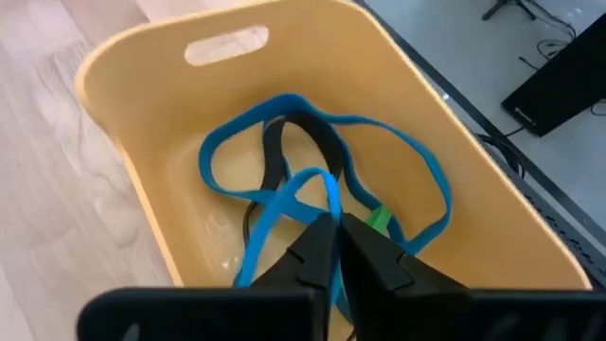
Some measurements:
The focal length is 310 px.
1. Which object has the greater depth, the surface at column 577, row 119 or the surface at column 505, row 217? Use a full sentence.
Between the surface at column 577, row 119 and the surface at column 505, row 217, the object deeper in the scene is the surface at column 577, row 119.
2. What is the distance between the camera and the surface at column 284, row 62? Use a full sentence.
The depth of the surface at column 284, row 62 is 18.5 centimeters.
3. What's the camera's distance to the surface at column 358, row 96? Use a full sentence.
The image puts the surface at column 358, row 96 at a depth of 17.9 centimeters.
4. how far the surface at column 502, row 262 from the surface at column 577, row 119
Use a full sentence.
distance from the surface at column 502, row 262 to the surface at column 577, row 119 is roughly 191.8 centimeters
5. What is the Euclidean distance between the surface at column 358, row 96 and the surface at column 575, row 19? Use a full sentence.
A string stretched from the surface at column 358, row 96 to the surface at column 575, row 19 would measure 258.0 centimeters.
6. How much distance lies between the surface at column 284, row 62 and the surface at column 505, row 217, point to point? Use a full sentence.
The vector from the surface at column 284, row 62 to the surface at column 505, row 217 has a length of 14.2 centimeters.
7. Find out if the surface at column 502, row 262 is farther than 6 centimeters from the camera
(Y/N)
Y.
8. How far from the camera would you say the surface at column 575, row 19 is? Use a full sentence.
The surface at column 575, row 19 has a depth from the camera of 191.5 centimeters.
